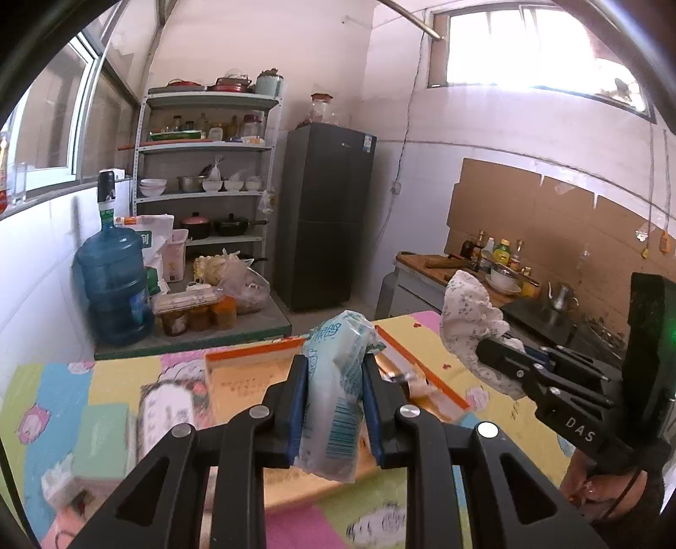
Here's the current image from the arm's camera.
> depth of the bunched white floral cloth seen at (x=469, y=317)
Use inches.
6.0
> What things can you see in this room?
Fridge, metal shelves, pots, bowls, water jug, bottles, tray, plastic pack, window, grippers.
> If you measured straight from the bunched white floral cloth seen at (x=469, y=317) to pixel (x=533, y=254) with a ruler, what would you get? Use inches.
53.3
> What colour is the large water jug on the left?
The large water jug is blue.
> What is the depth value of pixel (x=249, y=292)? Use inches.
39.6
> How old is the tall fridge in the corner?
Can't tell from the photo.
